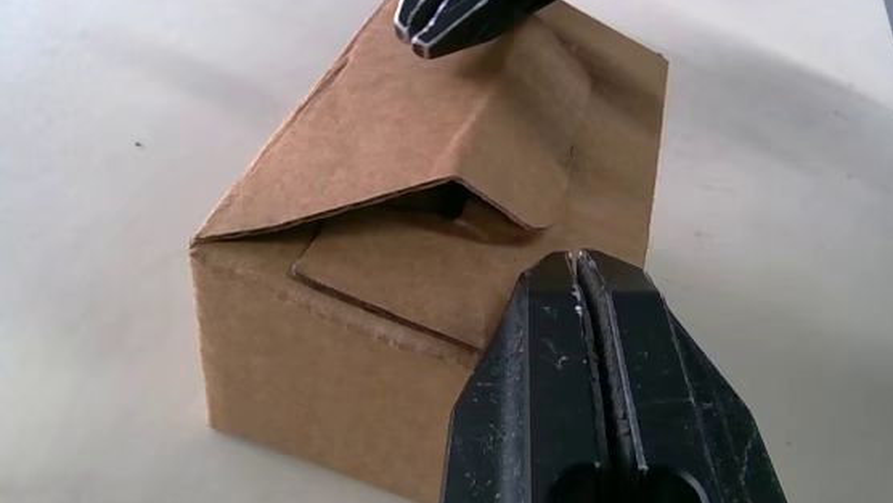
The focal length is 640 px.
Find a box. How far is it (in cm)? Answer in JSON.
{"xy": [362, 256], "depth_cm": 9.5}
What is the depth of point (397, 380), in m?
0.096
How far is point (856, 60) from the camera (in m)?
0.347
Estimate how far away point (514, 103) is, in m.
0.113
